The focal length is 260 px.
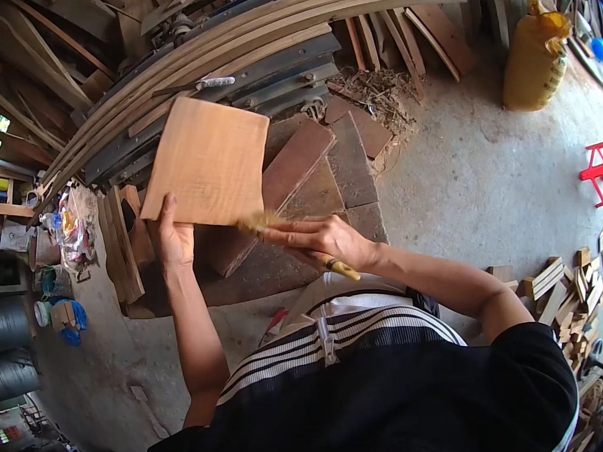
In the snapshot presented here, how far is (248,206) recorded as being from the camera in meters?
0.439

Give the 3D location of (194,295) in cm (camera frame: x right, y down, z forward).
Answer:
(-16.7, 11.1, 37.0)

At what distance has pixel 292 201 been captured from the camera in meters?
0.515

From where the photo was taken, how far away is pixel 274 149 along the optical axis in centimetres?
52.7

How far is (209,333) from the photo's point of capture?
35.8 centimetres

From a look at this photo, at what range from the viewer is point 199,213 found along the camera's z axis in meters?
0.384

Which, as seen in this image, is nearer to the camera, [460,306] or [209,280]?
[460,306]

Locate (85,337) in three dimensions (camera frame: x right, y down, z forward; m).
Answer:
(-2.111, 1.148, 1.690)

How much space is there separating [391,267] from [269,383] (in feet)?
0.759

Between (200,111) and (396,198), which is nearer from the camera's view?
(200,111)

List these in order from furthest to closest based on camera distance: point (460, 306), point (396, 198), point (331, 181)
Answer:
point (396, 198) → point (331, 181) → point (460, 306)

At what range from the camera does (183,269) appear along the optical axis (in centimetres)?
36.6

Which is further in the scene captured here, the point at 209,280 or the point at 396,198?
the point at 396,198

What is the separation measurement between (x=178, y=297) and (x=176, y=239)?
0.089 m

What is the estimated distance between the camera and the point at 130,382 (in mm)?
1579

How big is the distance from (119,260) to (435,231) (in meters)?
1.364

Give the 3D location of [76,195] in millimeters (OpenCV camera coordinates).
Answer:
(-2230, -306, 1821)

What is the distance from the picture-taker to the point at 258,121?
40.3 centimetres

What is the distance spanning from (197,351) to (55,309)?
2.555 meters

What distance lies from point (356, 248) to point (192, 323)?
0.266 metres

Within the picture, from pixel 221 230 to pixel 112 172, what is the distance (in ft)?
2.069

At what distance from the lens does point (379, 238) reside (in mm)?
500

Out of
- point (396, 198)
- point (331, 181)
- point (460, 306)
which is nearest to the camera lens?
point (460, 306)
